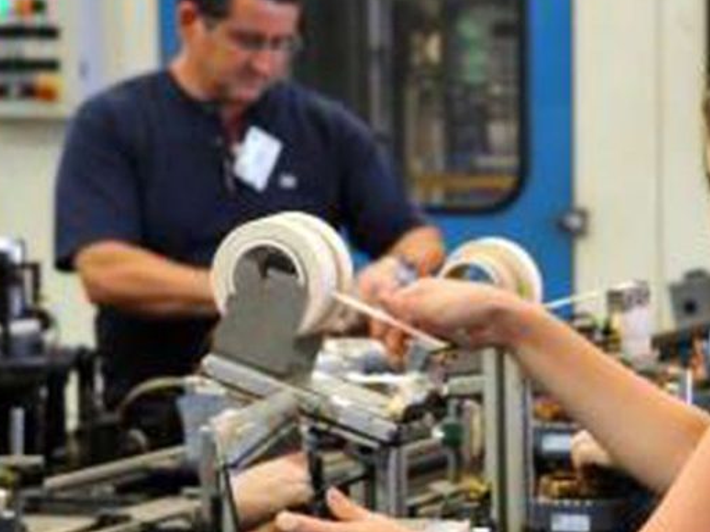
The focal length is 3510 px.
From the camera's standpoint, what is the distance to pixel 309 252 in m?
3.03

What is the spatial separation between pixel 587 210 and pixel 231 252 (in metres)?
3.55

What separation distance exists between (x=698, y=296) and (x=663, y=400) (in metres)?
3.10

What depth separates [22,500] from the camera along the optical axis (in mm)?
3778

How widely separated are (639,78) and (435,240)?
115 centimetres

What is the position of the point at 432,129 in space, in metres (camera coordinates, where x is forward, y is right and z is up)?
(6.89, 0.15, 0.27)

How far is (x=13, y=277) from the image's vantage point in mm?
5073

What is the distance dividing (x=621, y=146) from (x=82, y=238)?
153 cm

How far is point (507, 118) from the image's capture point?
6722 millimetres

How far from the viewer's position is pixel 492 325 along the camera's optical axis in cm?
305

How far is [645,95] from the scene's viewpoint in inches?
255

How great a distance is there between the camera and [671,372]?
393 cm

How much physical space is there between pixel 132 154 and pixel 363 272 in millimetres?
1783

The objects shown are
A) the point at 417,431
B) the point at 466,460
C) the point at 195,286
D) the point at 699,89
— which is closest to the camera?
the point at 417,431

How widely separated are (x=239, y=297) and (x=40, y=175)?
4.41m

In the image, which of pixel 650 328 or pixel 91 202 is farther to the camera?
pixel 91 202

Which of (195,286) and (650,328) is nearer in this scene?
(650,328)

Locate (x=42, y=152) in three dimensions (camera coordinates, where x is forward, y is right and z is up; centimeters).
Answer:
(742, -66, 24)

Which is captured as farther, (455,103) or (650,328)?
(455,103)

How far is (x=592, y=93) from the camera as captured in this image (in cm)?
654

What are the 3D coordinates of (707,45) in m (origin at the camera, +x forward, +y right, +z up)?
(6.43, 0.65, 0.41)

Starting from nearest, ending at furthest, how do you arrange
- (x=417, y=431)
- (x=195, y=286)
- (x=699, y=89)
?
1. (x=417, y=431)
2. (x=195, y=286)
3. (x=699, y=89)

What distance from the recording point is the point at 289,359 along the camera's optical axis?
299cm
